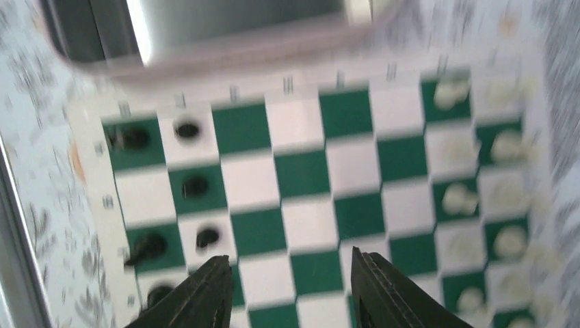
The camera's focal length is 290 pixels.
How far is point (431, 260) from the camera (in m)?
0.220
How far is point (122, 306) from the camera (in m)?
0.210
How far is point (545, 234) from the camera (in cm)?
22.4
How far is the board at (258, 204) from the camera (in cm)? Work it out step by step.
Actual size: about 33.4 cm
Edges: (94, 217), (548, 182)
Apparent size = sqrt((548 - 94)^2 + (217 - 182)^2) = 455 px
Distance from the camera = focal length * actual size / apparent size = 290 * 33.4 / 455 = 21.3 cm
